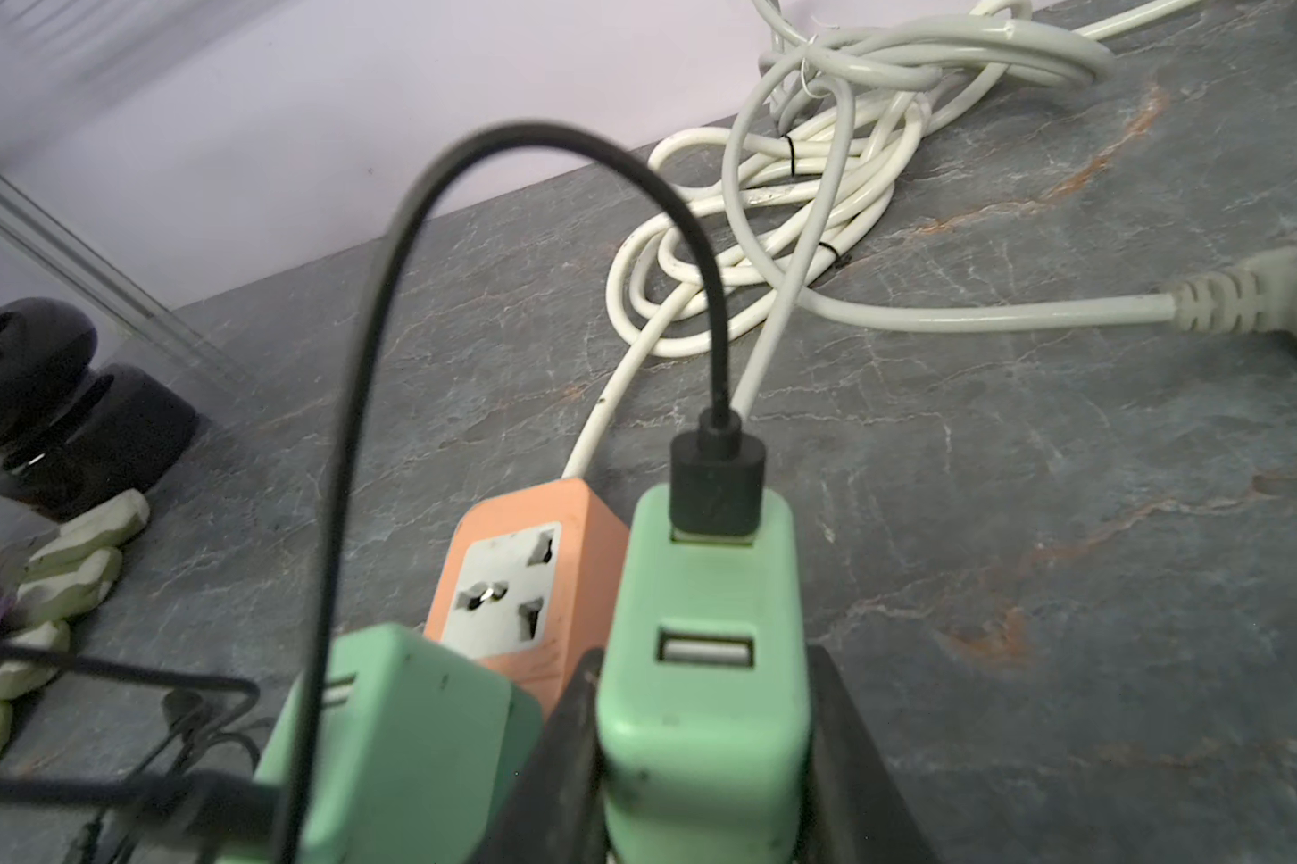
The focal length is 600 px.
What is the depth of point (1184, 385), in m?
0.161
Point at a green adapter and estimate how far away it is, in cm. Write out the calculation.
Position in the image: (702, 679)
Edges: (598, 691), (809, 691)
Span in pixels = 809 - 598 = 211 px
Physical span ≈ 2.5 cm
Depth = focal length * physical span / span in pixels = 600 * 2.5 / 211 = 7.1 cm
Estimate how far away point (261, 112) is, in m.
0.498
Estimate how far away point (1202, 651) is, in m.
0.124
